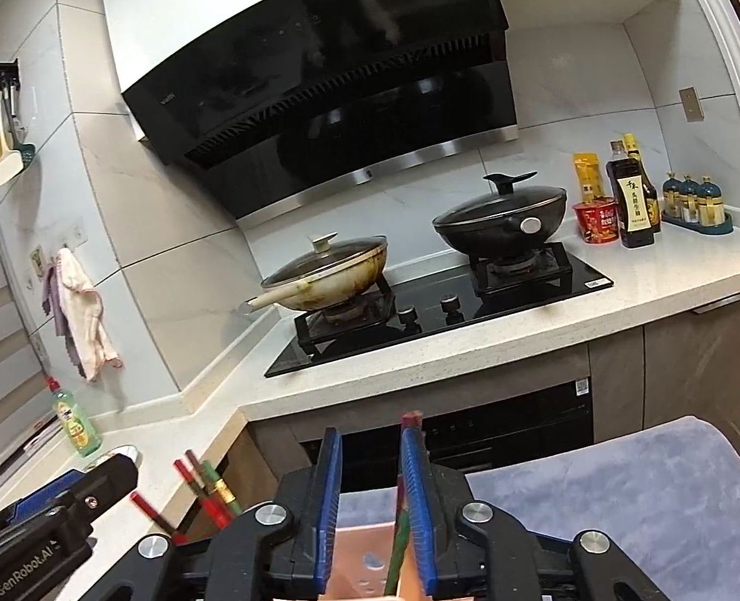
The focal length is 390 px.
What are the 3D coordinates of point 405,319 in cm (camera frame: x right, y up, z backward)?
(7.1, -3.9, -79.0)

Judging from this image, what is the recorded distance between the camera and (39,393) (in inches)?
31.27

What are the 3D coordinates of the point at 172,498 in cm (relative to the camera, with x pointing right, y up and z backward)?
(-30.6, -29.5, -48.3)

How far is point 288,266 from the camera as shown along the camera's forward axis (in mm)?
916

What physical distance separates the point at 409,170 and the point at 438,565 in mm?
1148

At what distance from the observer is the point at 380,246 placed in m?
0.878

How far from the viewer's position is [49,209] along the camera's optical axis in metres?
0.675

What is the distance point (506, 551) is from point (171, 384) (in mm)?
851

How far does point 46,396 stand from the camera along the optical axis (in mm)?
818

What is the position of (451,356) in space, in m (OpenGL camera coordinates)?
(0.137, -0.092, -0.631)

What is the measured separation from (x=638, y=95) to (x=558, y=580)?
139.7 cm

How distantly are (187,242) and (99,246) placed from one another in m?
0.276

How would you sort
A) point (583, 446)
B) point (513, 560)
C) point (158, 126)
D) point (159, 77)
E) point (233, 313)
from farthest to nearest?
point (233, 313), point (158, 126), point (159, 77), point (583, 446), point (513, 560)

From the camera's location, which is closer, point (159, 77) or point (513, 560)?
point (513, 560)

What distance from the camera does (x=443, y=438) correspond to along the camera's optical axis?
704 mm

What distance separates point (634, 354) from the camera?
1.935ft

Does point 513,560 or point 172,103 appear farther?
point 172,103

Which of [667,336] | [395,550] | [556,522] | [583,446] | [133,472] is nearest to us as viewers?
[133,472]

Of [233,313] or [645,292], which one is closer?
[645,292]

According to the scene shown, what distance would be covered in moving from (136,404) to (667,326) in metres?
1.167

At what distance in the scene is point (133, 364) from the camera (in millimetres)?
764

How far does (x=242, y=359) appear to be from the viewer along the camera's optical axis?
39.75 inches

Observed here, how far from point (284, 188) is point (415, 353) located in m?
0.680
